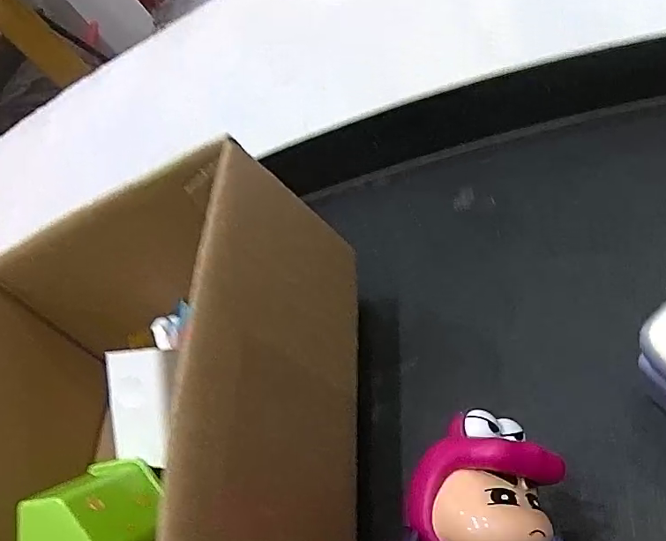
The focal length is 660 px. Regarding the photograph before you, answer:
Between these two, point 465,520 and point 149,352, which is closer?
point 465,520

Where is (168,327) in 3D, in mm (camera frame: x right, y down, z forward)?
(-69, 22, 271)

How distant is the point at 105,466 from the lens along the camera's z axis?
0.783 ft

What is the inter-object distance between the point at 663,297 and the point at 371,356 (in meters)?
0.111

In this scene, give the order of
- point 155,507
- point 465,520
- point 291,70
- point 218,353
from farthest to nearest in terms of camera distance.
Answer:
point 291,70 > point 155,507 > point 218,353 > point 465,520

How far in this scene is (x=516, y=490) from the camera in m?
0.128

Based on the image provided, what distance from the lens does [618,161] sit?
0.241 meters

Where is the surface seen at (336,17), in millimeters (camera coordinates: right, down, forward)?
(-5, -172, 430)

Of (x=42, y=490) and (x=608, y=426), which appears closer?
(x=608, y=426)

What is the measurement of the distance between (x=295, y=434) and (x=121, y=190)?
10.8 cm

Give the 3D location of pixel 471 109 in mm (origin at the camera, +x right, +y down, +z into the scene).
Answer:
(56, -69, 271)

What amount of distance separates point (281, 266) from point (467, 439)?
0.092 m

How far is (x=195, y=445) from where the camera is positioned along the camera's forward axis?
0.503 ft

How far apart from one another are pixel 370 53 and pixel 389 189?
0.126m

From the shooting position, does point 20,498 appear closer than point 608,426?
No

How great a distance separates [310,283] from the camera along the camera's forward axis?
0.708ft

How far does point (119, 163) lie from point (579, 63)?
1.138 ft

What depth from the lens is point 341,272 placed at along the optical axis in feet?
0.766

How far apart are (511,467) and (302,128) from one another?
277mm

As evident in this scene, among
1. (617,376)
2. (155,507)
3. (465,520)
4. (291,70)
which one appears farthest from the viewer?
(291,70)

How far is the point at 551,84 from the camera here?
254 mm

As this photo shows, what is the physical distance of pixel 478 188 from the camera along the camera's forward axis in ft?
0.888

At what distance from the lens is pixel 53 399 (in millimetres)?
283
